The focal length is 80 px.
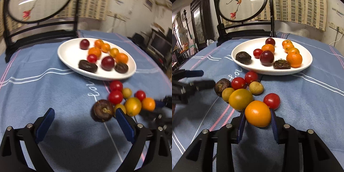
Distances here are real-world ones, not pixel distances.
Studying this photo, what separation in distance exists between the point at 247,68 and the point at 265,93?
0.211ft

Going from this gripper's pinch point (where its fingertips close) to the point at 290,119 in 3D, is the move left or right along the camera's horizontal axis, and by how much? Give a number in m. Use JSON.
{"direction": "right", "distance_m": 0.052}

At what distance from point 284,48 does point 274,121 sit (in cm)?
25.1

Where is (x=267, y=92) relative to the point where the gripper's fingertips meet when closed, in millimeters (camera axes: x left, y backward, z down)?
(-18, -35, -30)

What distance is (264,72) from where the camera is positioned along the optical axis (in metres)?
0.162

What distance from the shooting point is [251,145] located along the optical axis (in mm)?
97

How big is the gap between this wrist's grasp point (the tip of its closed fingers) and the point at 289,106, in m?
0.057

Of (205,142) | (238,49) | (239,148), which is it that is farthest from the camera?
(238,49)

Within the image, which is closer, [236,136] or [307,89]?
[236,136]

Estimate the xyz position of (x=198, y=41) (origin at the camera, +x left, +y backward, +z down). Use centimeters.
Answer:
(132.6, -124.3, -101.8)

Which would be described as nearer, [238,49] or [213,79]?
[213,79]

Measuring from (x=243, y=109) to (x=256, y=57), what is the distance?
17.6 cm

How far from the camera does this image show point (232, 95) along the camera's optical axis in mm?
124

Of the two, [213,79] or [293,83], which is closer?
[293,83]

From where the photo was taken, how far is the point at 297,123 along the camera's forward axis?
0.372 ft

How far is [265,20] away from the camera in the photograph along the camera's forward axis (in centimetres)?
71.9

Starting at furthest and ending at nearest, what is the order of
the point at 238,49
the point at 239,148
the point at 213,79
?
the point at 238,49 > the point at 213,79 > the point at 239,148

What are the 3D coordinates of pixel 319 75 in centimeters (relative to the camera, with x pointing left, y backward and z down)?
(-17.5, -18.4, -3.3)

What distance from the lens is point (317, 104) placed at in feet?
0.427

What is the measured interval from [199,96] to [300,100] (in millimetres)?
235

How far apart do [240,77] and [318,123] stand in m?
0.177

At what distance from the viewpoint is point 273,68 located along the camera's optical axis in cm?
20.3

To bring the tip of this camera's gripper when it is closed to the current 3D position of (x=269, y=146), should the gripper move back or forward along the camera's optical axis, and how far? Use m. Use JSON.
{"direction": "back", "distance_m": 0.033}

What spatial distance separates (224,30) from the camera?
0.423 m

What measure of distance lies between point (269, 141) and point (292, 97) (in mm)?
93

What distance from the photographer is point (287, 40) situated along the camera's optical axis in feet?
0.879

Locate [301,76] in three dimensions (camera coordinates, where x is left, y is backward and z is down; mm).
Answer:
(-110, -184, -24)
